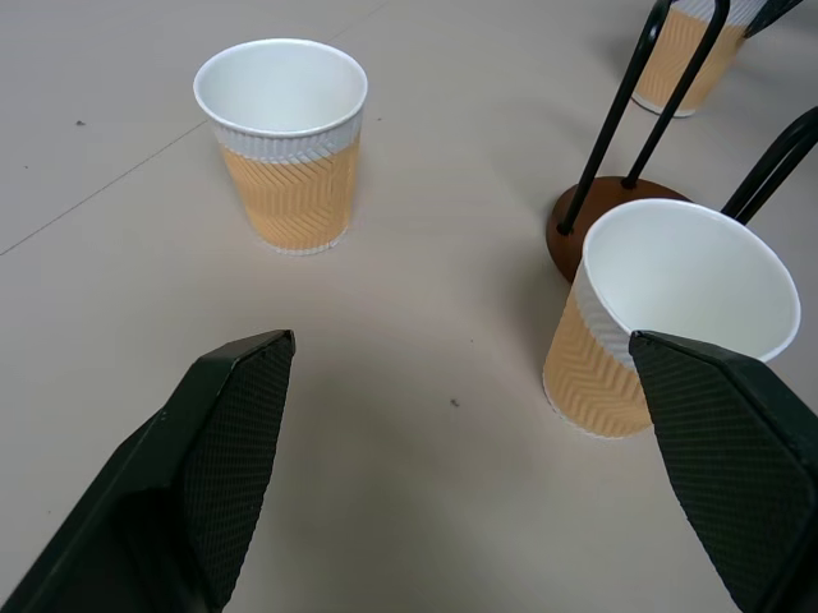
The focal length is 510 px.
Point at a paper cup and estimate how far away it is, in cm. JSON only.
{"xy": [283, 98], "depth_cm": 25.5}
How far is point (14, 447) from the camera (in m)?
0.21
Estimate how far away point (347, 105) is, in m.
0.24
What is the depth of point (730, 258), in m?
0.19
